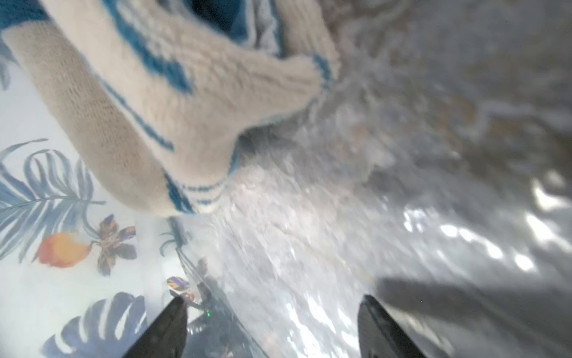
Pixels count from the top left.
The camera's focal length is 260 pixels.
[request] what depth is the spot at pixel column 417, row 256 at
[reply] It's about 8.0 cm away.
[request] Estimate the real-world distance between the spot at pixel column 5, row 200 and the spot at pixel column 417, row 256.
[reply] Somewhere around 72.5 cm.
[request] Estimate the distance between the camera and the spot at pixel column 23, row 293.
[reply] It's about 51.7 cm away.
[request] Find the depth of the spot at pixel column 75, row 215.
[reply] Looks like 56.1 cm.
[request] Which is the more faraway one, the spot at pixel column 2, row 352 or the spot at pixel column 388, row 142?
[reply] The spot at pixel column 2, row 352.
[request] i need the depth for the spot at pixel column 66, row 284
[reply] About 55.4 cm from the camera.
